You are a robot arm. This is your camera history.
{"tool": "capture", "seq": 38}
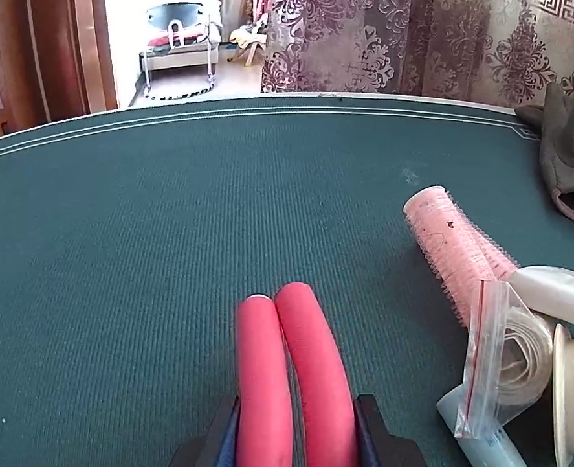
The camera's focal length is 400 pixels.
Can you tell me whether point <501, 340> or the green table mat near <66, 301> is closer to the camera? Point <501, 340>
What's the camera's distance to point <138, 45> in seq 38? 107 inches
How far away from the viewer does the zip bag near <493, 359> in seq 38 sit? 5 inches
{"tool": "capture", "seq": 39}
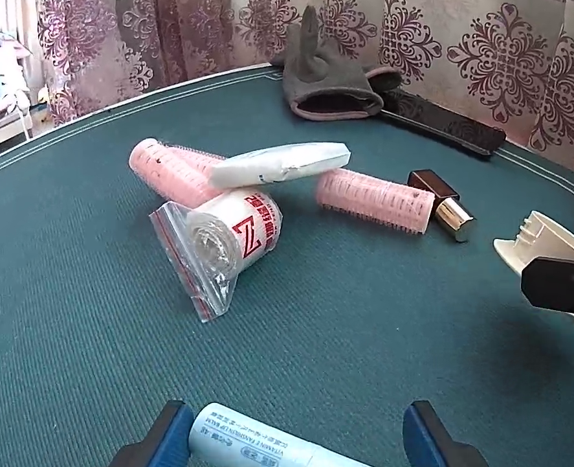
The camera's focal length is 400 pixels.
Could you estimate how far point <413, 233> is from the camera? 9 inches
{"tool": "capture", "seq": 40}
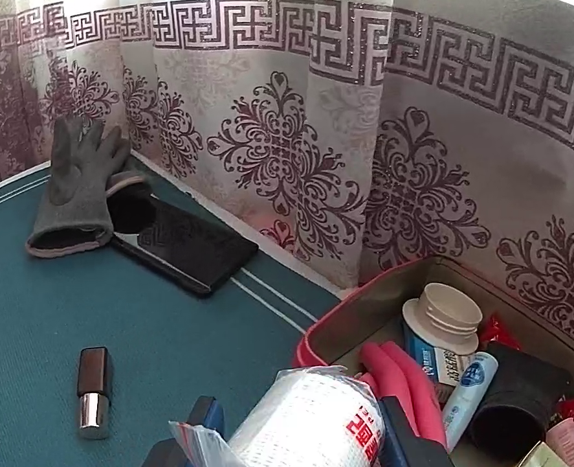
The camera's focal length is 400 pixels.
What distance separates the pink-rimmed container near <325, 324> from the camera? 8 inches
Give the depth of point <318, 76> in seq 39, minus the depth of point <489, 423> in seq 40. 8 inches
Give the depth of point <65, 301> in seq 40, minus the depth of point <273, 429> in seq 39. 7 inches
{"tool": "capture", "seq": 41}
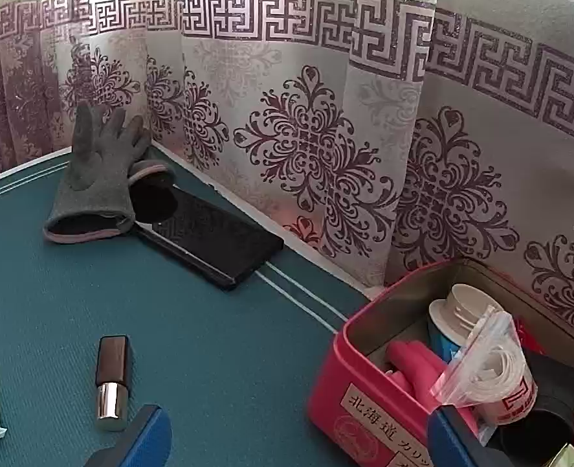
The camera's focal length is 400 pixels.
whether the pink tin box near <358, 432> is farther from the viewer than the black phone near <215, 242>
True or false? False
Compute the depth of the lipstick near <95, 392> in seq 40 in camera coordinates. 8 inches
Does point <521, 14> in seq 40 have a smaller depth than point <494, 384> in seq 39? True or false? False
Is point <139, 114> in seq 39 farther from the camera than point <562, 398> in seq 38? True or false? True
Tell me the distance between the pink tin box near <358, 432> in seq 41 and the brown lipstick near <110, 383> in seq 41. 6 inches
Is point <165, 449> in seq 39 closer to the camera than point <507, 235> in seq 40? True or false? True
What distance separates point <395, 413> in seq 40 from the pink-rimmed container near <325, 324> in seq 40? 4 inches
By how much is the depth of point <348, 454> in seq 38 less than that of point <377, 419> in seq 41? 3 inches
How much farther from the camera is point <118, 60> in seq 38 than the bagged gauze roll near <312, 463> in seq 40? 88 inches
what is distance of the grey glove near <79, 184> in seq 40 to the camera 14 inches
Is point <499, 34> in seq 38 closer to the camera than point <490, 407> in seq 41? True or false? False
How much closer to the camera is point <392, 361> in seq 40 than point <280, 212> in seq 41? 8 inches
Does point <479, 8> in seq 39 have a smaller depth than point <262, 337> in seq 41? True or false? False
